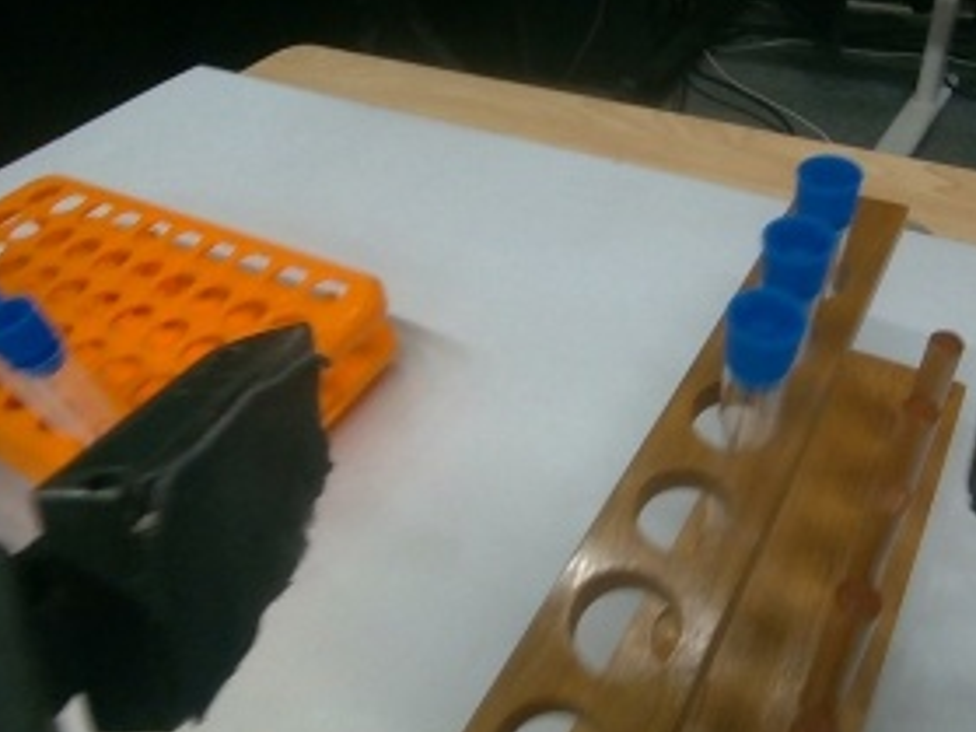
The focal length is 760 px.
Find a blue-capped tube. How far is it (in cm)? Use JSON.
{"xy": [764, 316], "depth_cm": 16.0}
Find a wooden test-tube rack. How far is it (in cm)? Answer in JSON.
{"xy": [746, 656], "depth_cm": 21.4}
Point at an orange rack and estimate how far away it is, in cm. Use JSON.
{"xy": [155, 285], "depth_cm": 32.1}
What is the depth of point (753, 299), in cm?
16.0
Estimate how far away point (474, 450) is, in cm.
29.9
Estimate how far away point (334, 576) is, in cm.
26.4
